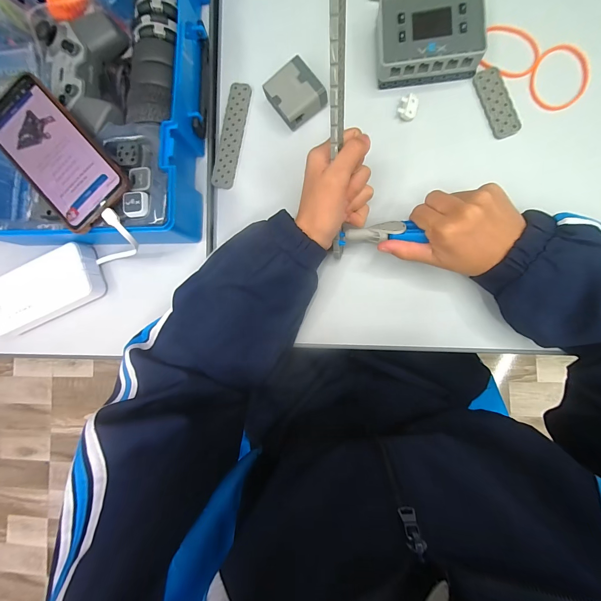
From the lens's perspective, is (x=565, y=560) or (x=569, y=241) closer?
(x=565, y=560)

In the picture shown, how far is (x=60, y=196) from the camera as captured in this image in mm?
284

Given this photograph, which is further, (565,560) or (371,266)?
(371,266)

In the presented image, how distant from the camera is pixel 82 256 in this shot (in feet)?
1.105

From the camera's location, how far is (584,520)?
187 mm

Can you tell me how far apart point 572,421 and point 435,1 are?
44.5 cm

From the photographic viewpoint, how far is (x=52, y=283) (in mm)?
345

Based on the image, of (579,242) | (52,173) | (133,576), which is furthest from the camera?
(52,173)

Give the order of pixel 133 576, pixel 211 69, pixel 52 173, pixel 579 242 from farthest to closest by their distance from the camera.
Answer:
pixel 211 69
pixel 52 173
pixel 579 242
pixel 133 576

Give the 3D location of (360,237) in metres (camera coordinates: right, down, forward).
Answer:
(0.061, -0.065, 0.294)

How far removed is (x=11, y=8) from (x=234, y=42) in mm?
228

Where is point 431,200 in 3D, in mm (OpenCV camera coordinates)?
(126, -97, 278)

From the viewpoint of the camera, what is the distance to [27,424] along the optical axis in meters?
1.056

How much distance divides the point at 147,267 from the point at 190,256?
5.7cm

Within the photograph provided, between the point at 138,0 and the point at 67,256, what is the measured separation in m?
0.279

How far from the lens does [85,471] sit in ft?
0.719

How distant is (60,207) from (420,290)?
375mm

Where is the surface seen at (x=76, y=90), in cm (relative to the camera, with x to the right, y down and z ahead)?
(-23.1, -21.6, 29.7)

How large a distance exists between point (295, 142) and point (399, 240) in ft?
0.574

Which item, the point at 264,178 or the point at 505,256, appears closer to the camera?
the point at 505,256

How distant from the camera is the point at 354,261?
324 millimetres

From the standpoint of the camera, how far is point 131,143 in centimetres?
28.4

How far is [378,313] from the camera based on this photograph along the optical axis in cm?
32.8
